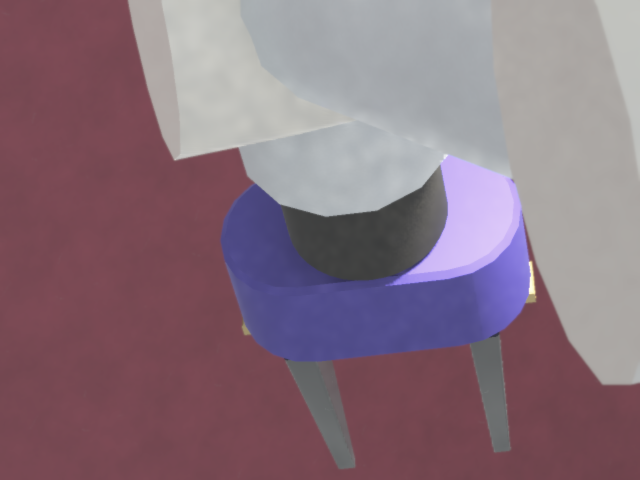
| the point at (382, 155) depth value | 72.6 cm |
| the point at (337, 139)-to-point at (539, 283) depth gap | 245.1 cm |
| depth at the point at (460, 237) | 79.3 cm |
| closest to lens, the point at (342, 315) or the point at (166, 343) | the point at (342, 315) |
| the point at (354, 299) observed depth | 79.5 cm |
